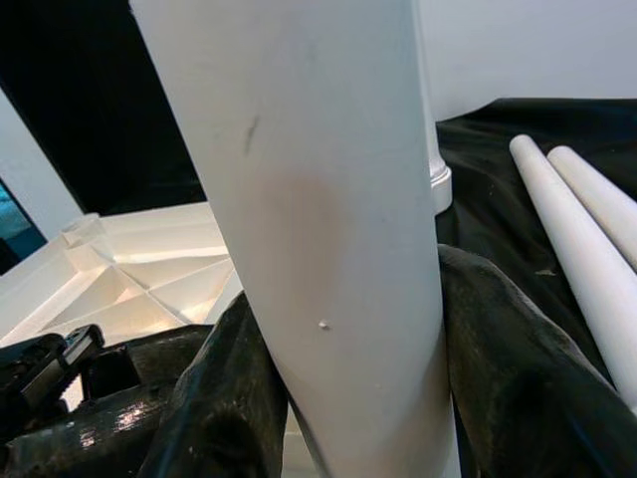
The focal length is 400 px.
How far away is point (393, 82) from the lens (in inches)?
2.18

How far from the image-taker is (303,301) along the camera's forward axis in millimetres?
61

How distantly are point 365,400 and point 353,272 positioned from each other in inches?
0.95

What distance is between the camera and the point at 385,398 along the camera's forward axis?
0.067m

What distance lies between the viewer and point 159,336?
0.462ft

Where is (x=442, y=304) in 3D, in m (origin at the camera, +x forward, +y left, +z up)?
(0.071, -0.022, -0.012)

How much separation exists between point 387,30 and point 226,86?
2.3cm

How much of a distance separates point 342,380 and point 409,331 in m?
0.013

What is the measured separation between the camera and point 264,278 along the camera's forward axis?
62 millimetres

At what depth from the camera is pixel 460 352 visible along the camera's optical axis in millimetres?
66

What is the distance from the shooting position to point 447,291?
0.071 meters

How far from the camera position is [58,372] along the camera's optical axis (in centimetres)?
13.3

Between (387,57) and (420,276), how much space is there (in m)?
0.033

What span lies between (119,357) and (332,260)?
11.5cm

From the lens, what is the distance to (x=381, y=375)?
6.5 centimetres

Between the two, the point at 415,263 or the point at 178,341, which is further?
the point at 178,341

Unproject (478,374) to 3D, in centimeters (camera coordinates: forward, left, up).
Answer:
(6.1, -2.4, -2.1)

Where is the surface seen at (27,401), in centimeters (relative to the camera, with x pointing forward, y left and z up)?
(12.0, 8.7, -5.0)

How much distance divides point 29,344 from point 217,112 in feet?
0.413

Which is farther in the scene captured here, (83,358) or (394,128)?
(83,358)
